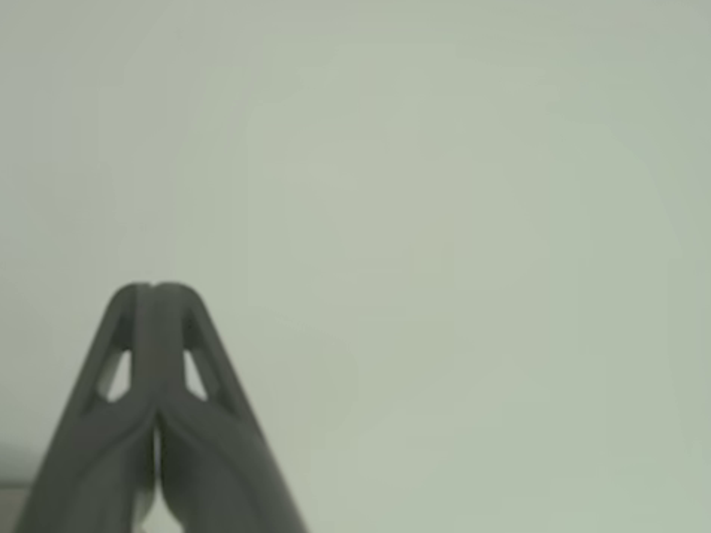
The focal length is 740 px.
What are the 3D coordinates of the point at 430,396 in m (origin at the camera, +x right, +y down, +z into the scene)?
(0.069, 0.125, 0.764)

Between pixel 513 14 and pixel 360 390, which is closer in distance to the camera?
pixel 513 14

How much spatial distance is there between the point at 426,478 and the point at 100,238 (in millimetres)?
439

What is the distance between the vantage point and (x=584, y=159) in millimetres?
630

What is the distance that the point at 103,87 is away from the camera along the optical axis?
53.4cm

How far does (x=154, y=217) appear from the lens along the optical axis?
609 mm

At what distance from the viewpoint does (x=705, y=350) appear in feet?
2.505

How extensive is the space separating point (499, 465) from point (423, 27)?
1.580 ft

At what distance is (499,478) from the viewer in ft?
2.766

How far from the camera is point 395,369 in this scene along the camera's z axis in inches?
29.09

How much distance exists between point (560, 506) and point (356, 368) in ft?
0.991

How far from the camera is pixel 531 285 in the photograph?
2.290 ft

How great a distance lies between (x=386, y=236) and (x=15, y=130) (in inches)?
12.75

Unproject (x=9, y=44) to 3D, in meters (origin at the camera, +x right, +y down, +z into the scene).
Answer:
(-0.257, -0.168, 0.502)

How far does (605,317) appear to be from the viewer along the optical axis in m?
0.729

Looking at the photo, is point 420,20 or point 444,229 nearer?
point 420,20

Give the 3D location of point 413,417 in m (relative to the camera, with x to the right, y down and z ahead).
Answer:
(0.053, 0.149, 0.779)

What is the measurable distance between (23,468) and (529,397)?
1.759 feet

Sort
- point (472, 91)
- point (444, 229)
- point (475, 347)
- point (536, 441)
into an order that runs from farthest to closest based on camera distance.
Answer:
point (536, 441), point (475, 347), point (444, 229), point (472, 91)

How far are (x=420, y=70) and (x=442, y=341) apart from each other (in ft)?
0.880

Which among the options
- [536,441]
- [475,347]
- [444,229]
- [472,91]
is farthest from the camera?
[536,441]

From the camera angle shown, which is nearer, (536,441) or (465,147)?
(465,147)

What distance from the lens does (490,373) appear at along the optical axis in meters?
0.755
